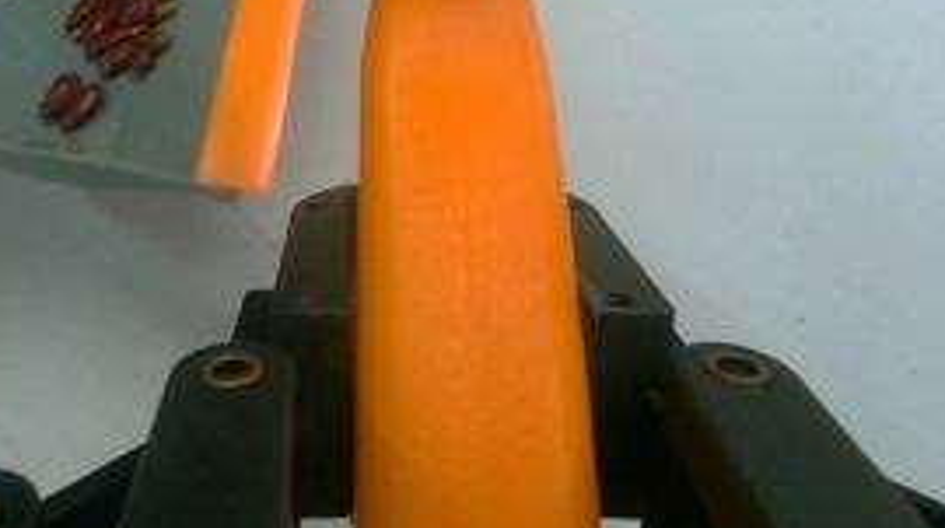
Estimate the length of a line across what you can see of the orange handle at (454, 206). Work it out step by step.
Physical size ≈ 2.3 cm
Opposite edges: (358, 206), (565, 206)
Size in the image = 565 − 358 = 207 px
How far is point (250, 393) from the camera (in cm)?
6.9
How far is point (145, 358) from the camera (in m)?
0.22
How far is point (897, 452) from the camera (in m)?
0.19
